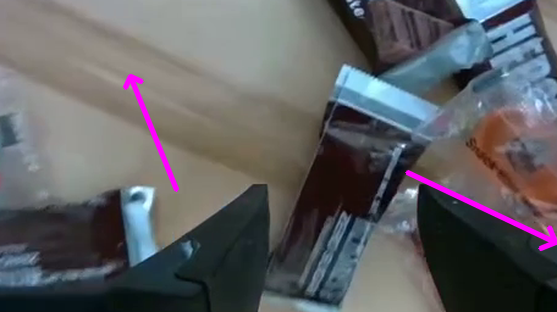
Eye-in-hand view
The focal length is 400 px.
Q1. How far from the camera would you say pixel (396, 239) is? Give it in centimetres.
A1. Somewhere near 12.4 centimeters.

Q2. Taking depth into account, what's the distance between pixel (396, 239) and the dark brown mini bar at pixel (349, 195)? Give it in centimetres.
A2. Close to 2.7 centimeters.

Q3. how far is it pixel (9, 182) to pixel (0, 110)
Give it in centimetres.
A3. Best guess: 2.3 centimeters.

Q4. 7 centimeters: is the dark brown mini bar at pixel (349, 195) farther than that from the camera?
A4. yes

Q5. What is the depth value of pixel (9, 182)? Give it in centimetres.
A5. 13.4 centimeters, roughly.

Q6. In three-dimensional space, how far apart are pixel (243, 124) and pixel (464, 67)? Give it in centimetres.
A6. Roughly 6.5 centimeters in a straight line.

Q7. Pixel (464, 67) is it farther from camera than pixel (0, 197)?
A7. no

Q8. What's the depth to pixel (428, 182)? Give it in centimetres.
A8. Estimated at 11.8 centimeters.

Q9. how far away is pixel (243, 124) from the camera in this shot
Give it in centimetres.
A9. The depth is 12.1 centimeters.

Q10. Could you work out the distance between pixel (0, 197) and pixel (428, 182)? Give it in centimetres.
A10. Straight line: 13.3 centimeters.

